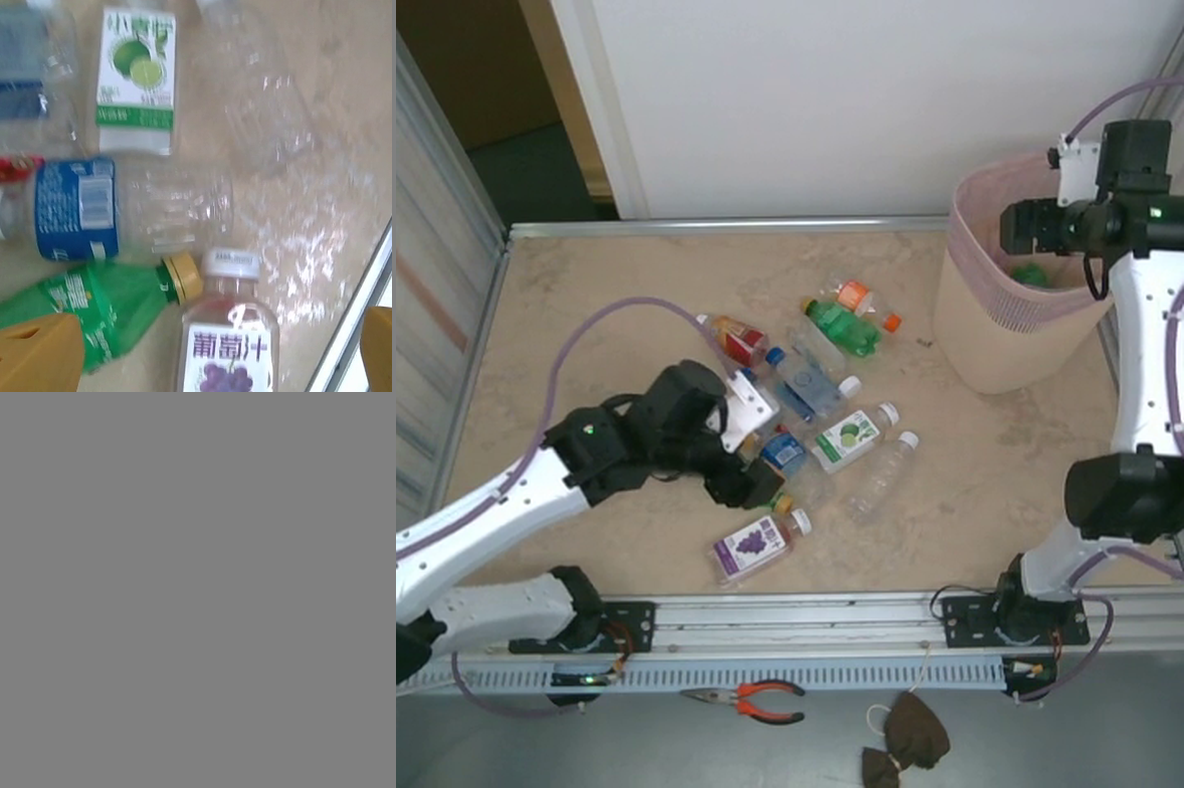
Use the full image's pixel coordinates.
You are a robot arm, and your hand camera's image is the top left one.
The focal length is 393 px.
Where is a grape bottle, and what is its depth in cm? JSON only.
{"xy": [224, 357], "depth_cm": 23.9}
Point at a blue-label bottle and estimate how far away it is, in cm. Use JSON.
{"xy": [89, 208], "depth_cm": 22.6}
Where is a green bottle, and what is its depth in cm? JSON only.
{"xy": [89, 311], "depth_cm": 21.5}
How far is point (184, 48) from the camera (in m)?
0.331
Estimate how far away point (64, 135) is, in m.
0.258
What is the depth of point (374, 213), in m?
0.329
